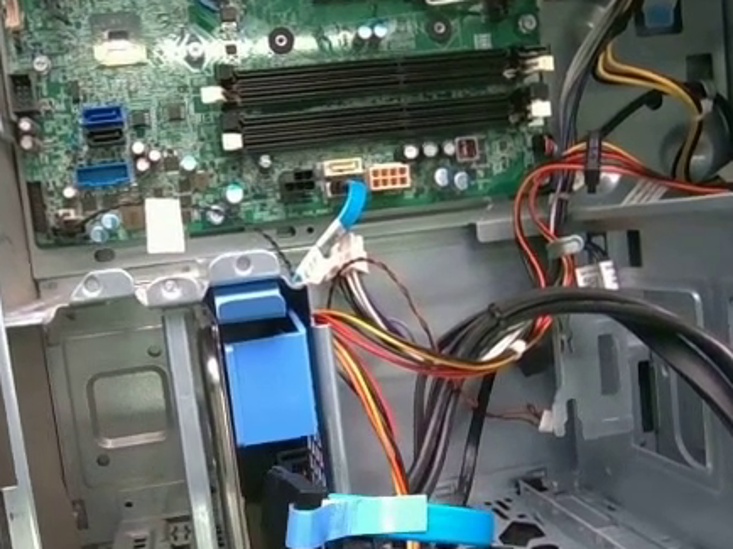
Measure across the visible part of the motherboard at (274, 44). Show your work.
Real span: about 24.7 cm
Edges: (8, 69), (536, 21)
Span in pixels = sqrt((536 - 8)^2 + (69 - 21)^2) = 530 px
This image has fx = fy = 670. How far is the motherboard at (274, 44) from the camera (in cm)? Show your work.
Distance from the camera = focal length * real span / span in pixels = 670 * 24.7 / 530 = 31.2 cm
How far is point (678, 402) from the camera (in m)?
0.314
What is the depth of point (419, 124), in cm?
31.4
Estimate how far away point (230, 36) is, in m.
0.303
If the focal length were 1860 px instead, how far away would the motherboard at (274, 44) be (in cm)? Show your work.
Distance from the camera = focal length * real span / span in pixels = 1860 * 24.7 / 530 = 86.7 cm
